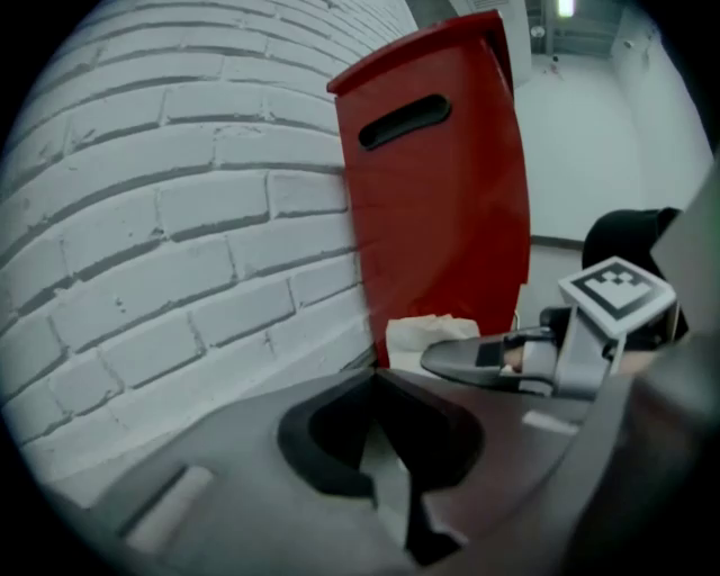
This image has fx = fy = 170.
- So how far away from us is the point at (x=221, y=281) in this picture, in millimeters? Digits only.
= 151
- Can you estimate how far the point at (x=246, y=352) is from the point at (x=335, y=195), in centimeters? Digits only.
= 25.4
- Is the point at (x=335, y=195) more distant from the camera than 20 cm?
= yes
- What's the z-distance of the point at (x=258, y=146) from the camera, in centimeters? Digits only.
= 14.4
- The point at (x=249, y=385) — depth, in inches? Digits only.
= 7.2
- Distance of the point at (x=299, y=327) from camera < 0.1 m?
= no
